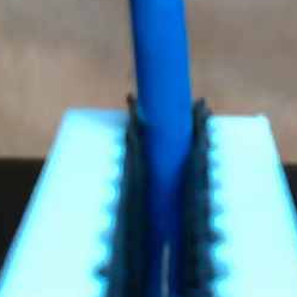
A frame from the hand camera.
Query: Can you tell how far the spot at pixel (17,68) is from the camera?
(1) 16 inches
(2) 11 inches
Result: 2
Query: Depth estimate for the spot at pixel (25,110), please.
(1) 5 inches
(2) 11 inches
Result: 2
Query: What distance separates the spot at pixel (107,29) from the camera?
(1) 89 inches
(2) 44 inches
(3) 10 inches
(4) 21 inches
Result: 3
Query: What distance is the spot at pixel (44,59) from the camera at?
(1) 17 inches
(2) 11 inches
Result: 2
